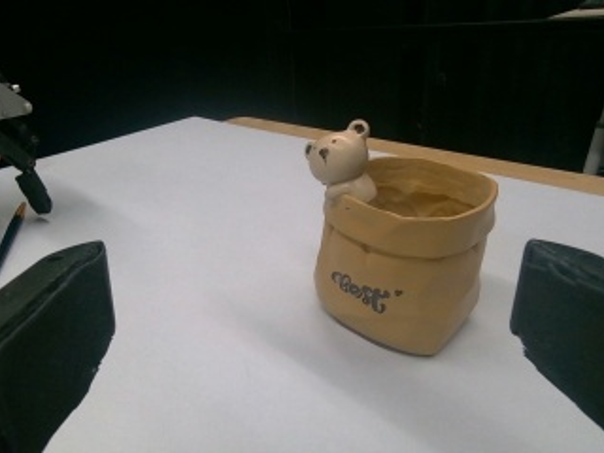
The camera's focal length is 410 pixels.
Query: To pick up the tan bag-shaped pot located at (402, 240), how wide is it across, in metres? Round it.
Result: 0.07 m, roughly.
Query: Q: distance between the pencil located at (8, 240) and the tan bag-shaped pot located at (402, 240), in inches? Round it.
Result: Roughly 13 in.
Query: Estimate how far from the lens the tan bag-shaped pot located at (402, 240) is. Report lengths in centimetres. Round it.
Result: Estimated at 17 cm.
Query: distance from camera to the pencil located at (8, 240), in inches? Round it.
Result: It's about 13 in away.
